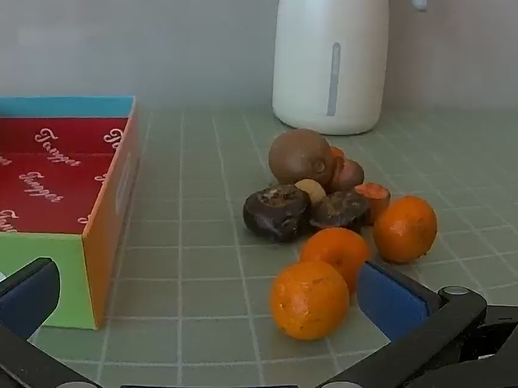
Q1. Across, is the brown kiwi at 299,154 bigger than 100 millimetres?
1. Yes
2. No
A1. 2

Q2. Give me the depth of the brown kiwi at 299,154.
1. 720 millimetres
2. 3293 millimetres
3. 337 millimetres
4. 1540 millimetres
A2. 3

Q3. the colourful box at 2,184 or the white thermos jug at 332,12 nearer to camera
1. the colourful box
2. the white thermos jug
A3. 1

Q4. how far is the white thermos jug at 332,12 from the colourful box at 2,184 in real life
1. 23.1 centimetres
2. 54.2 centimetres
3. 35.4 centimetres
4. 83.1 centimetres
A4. 3

